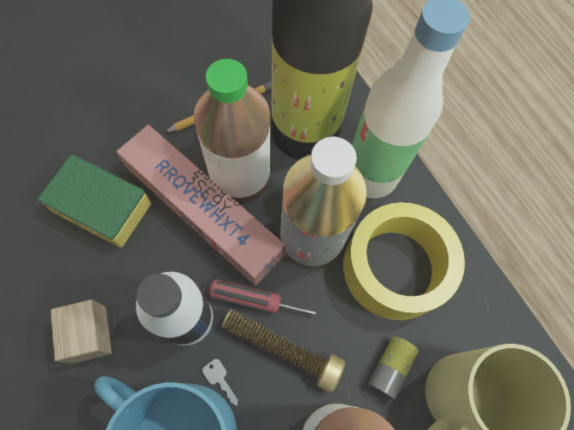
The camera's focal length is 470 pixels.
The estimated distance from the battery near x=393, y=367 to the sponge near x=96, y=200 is 13 in.
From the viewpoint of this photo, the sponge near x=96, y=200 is 18 in away.
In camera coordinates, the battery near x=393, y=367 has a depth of 16 in.
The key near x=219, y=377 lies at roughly 17 in from the camera.
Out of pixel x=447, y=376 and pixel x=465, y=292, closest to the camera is pixel x=447, y=376.
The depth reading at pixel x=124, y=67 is 22 in.
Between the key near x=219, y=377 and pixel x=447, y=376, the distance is 8 in.
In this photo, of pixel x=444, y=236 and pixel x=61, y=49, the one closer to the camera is pixel x=444, y=236.
